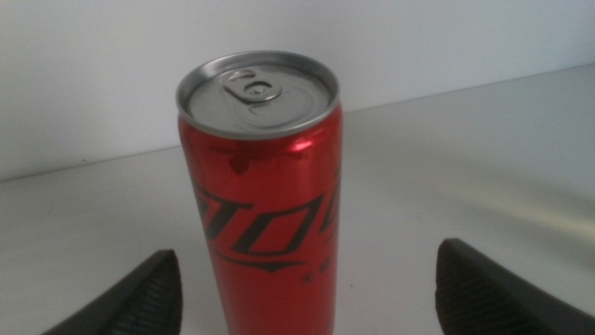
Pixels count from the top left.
- the slim red soda can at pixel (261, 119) from fingertips, gripper axes: Left 2 cm, then up 3 cm, then forward 7 cm.
